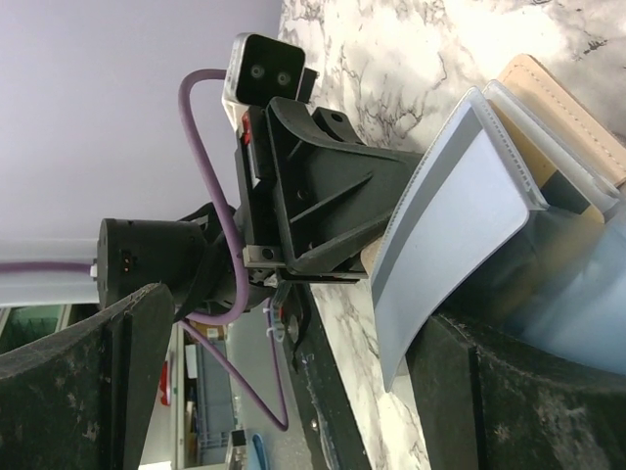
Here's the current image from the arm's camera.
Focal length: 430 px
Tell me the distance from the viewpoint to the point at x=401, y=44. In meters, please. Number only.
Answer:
0.265
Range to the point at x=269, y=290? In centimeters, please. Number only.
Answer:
28.6
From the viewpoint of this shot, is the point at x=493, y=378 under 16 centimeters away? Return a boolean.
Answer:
True
